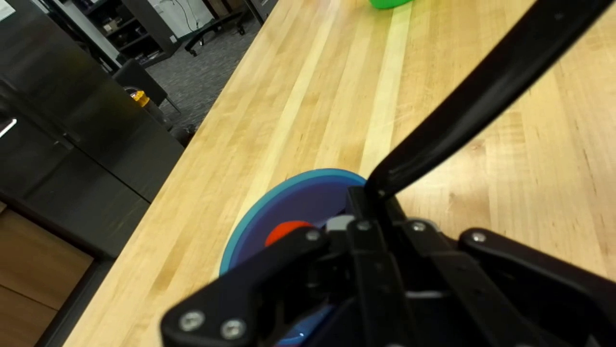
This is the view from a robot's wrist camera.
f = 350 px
1. How far off is the long black utensil at column 474, row 97 from whoever took this picture? No need to be exact.
4 inches
2. Report the depth value at the point at column 455, row 195. No need to be exact.
10 inches
3. Give me the direct distance from the point at column 209, row 151 to the point at column 115, row 84. No need to be exact.
91 inches
4. I want to know how far the point at column 455, row 195 is from the long black utensil at column 474, row 97. No need to be exact.
7 inches
5. How far off is the point at column 29, row 325 from whoever took this picture? No need to be exact.
79 inches
6. Which is closer to where the photo was taken from, the point at column 115, row 84 or the point at column 214, row 116?
The point at column 214, row 116
7. How much distance separates the camera from the point at column 209, row 151? No need to be exact.
20 inches
8. What distance is the point at column 76, row 123 from the camera at? No need to be exact.
85 inches
